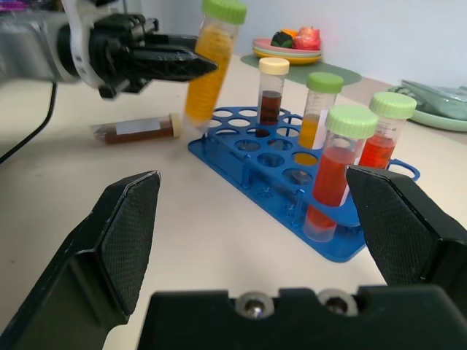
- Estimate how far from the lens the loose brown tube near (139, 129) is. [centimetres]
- 37.6 cm
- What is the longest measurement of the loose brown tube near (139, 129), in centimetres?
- 10.8 cm
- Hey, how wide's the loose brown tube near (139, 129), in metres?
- 0.028 m
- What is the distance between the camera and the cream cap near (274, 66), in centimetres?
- 31.2 cm
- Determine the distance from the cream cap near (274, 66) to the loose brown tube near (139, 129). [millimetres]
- 188 mm
